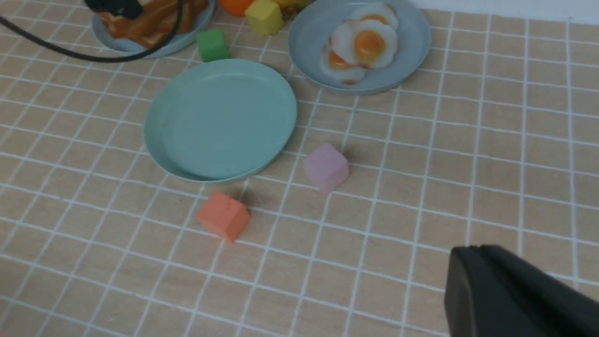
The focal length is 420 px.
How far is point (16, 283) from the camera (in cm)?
45.9
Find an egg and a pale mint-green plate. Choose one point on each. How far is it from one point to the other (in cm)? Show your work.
Egg: pixel (348, 74), depth: about 53.3 cm
Pale mint-green plate: pixel (221, 118), depth: about 53.6 cm
Difference in the image plane: about 16.9 cm
Depth difference = 53.6 - 53.3 = 0.3 cm
Straight-line distance = sqrt(difference in the image plane^2 + depth difference^2) = sqrt(16.9^2 + 0.3^2) = 16.9 cm
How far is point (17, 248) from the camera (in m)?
0.481
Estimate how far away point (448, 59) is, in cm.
55.0
